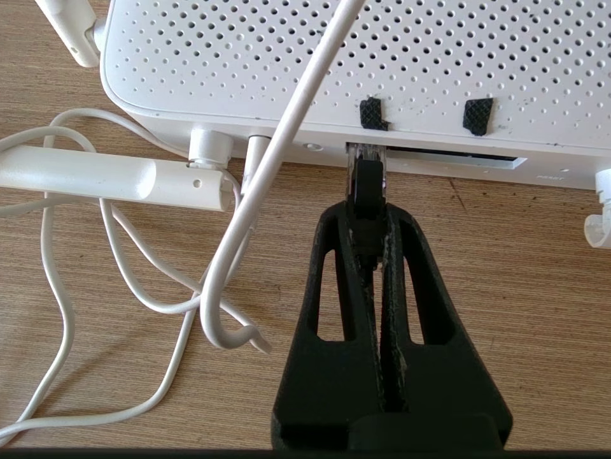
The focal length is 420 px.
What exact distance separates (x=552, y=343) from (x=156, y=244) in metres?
0.148

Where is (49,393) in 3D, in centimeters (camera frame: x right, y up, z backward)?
(-9.3, -6.0, -15.6)

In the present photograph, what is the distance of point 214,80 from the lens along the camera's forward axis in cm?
13.2

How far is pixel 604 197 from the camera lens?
12.2 cm

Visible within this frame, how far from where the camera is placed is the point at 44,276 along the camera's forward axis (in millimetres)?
165

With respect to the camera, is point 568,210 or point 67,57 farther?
point 67,57

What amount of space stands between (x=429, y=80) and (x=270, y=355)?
4.16 inches

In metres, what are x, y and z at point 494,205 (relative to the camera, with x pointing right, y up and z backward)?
(0.070, 0.009, -0.149)

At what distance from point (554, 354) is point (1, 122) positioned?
0.762 ft

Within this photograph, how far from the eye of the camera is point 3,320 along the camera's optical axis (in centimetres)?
16.3

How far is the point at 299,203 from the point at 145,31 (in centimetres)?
7.6

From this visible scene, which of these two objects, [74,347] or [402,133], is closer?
[402,133]

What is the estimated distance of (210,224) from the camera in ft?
0.524

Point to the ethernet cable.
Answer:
[366,185]

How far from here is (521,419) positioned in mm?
135

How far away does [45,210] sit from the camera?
157 mm

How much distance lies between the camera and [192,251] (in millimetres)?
159

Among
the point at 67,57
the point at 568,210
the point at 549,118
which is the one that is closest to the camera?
the point at 549,118
